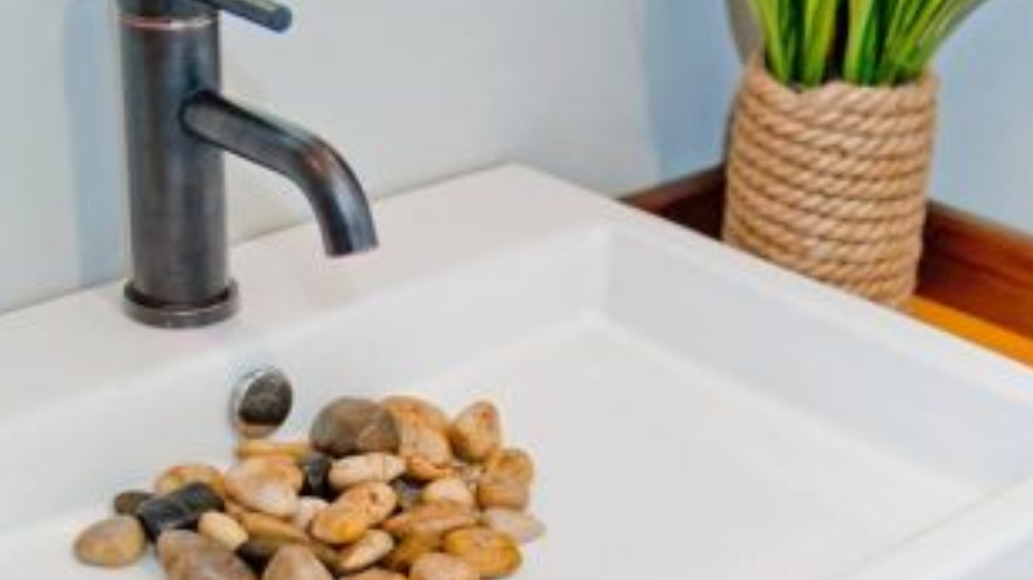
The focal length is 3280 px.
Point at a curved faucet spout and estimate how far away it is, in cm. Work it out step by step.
Pixel: (290, 162)
Edges: (192, 95), (373, 229)
Apparent span = sqrt((373 - 192)^2 + (229 - 95)^2) = 225 px
Actual span ≈ 9.1 cm
Depth = focal length * actual span / apparent span = 3280 * 9.1 / 225 = 132.7 cm
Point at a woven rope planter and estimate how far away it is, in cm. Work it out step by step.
Pixel: (833, 179)
Edges: (749, 65), (910, 293)
Apparent span = sqrt((910 - 749)^2 + (293 - 65)^2) = 279 px
Actual span ≈ 13.5 cm
Depth = focal length * actual span / apparent span = 3280 * 13.5 / 279 = 158.7 cm
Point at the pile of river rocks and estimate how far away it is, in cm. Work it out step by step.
Pixel: (337, 514)
Edges: (75, 548), (531, 487)
Apparent span = sqrt((531 - 75)^2 + (548 - 487)^2) = 460 px
Actual span ≈ 19.2 cm
Depth = focal length * actual span / apparent span = 3280 * 19.2 / 460 = 136.9 cm
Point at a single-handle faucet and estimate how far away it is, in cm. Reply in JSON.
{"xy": [202, 132], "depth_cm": 137.1}
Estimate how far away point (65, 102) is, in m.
1.423
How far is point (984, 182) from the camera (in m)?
1.690
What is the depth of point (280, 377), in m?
1.433
